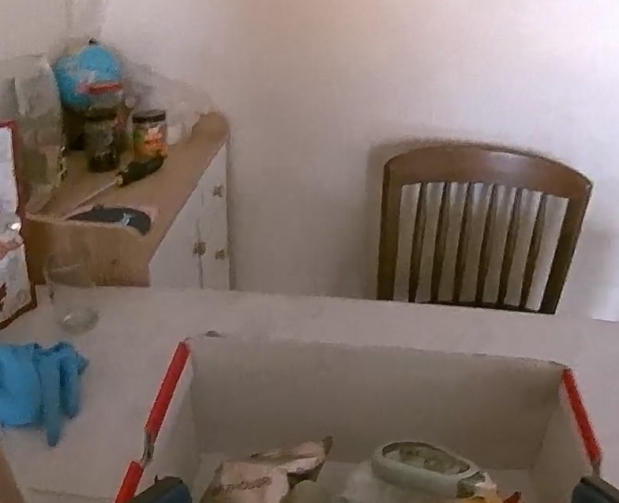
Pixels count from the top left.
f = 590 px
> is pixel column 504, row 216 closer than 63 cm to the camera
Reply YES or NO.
NO
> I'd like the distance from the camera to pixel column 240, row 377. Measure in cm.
41.9 cm.
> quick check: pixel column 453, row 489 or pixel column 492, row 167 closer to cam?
Looks like pixel column 453, row 489.
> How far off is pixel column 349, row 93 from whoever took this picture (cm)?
The depth is 120.5 cm.
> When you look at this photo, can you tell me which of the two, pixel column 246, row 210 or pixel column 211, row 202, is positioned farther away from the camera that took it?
Pixel column 246, row 210, I'd say.
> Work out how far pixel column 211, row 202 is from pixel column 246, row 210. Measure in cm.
The distance is about 23.5 cm.
